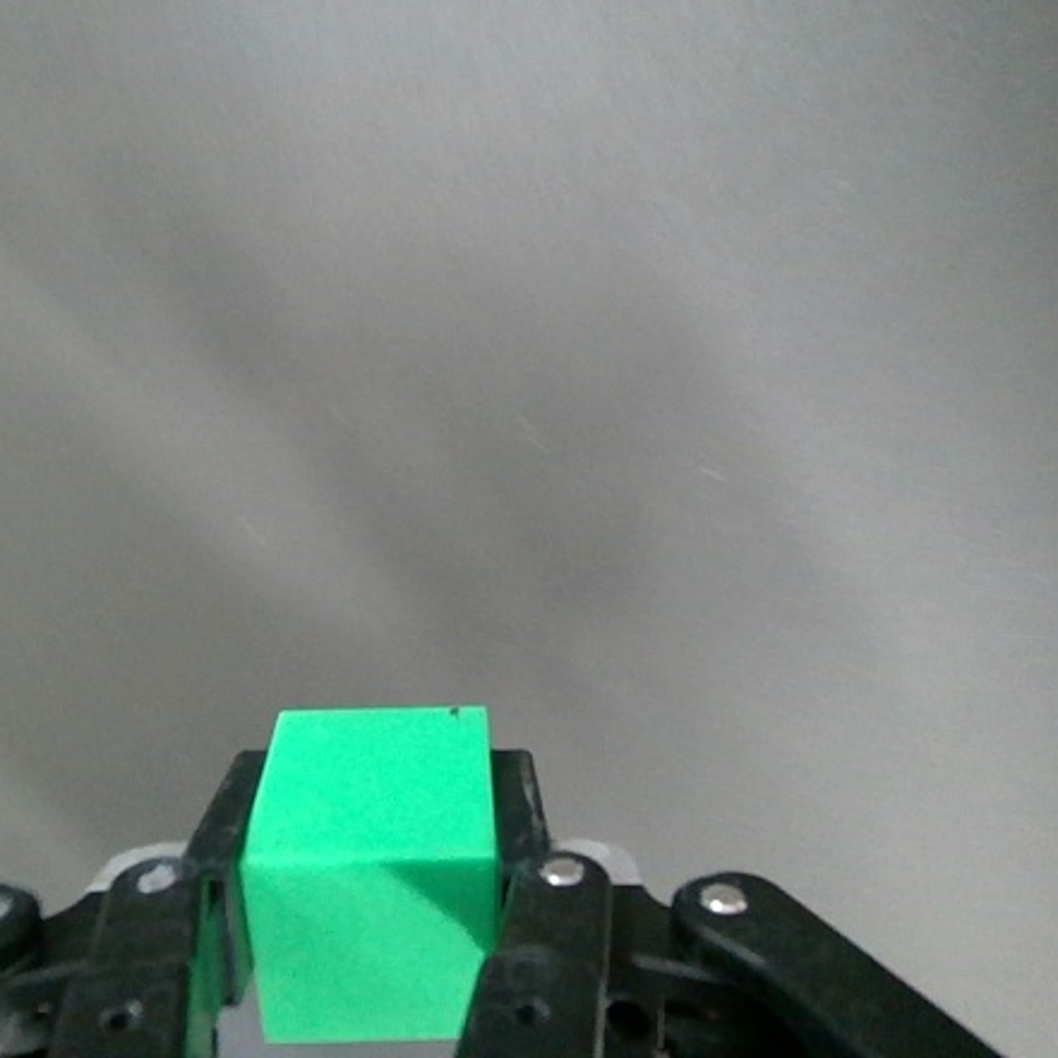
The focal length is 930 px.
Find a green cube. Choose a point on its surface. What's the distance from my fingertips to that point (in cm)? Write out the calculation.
Where the fingertips would meet: pixel (385, 844), depth ≈ 16.4 cm
Green cube: pixel (370, 872), depth ≈ 11.8 cm
Forward = object depth - fingertip depth = 11.8 - 16.4 = -4.6 cm
Right of the fingertips ≈ 0.1 cm
Down from the fingertips ≈ -1.4 cm
Total distance = √(forward² + right² + down²) = √((-4.6)² + 0.1² + (-1.4)²) = 4.8 cm
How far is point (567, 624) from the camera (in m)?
0.28
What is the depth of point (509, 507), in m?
0.27
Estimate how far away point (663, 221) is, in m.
0.23
